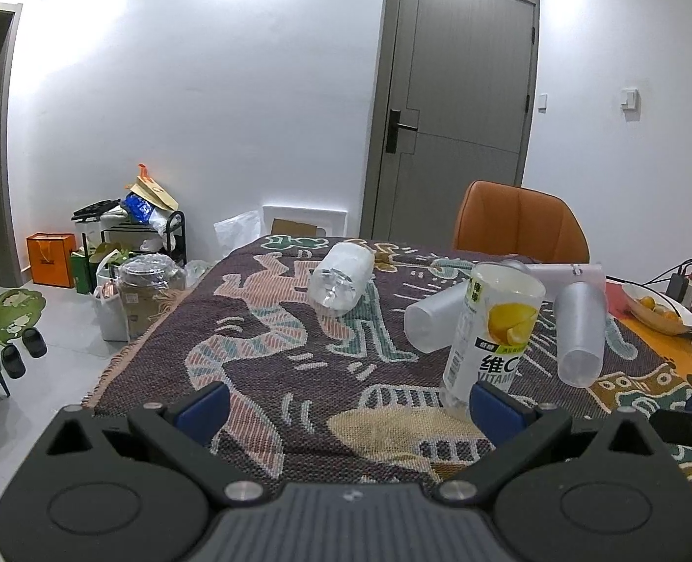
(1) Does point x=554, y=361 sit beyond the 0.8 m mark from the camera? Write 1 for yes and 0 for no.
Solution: 0
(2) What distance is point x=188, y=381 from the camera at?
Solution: 30.3 cm.
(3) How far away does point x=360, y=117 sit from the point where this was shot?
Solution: 175.1 cm.
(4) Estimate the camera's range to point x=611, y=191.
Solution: 109.8 cm.
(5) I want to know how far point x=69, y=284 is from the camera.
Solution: 190.5 cm.
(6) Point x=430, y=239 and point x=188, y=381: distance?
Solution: 184.5 cm.
